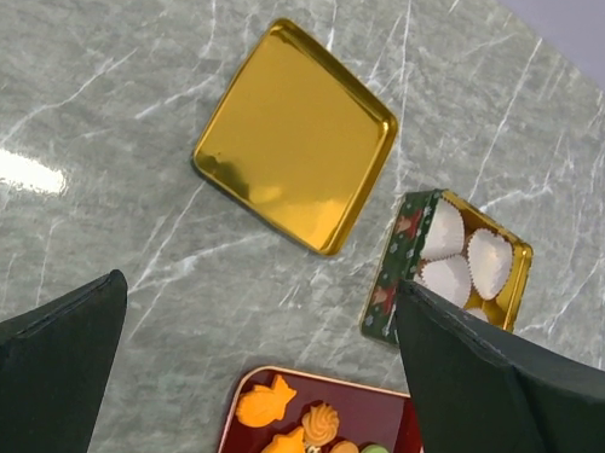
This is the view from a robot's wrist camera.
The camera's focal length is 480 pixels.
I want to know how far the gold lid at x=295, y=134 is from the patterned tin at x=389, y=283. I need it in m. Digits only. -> 0.179
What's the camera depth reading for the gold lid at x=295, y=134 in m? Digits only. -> 0.463
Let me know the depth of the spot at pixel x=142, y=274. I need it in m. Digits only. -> 0.387
